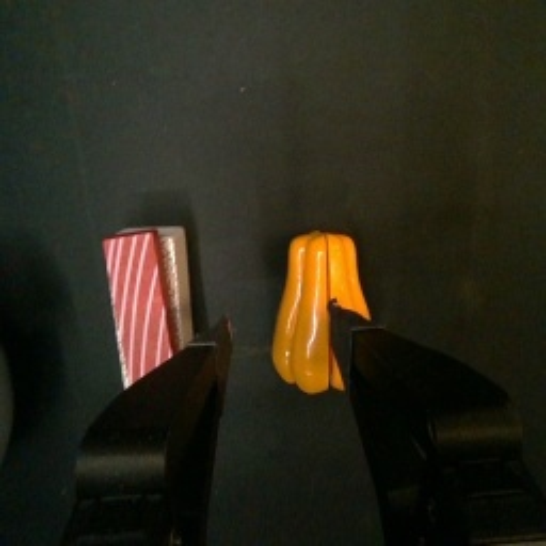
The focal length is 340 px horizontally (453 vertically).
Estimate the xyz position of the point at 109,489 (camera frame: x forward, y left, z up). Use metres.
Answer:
(0.069, 0.034, -0.033)

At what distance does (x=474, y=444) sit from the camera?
0.071 meters

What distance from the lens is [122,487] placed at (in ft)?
0.226

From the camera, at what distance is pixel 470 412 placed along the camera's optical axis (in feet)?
0.238

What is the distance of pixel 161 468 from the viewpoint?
0.226ft

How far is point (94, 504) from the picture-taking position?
6.8 centimetres

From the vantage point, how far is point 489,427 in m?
0.072

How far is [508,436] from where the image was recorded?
0.235 ft

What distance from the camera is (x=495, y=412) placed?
7.3 cm

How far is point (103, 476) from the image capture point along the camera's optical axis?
0.069 meters
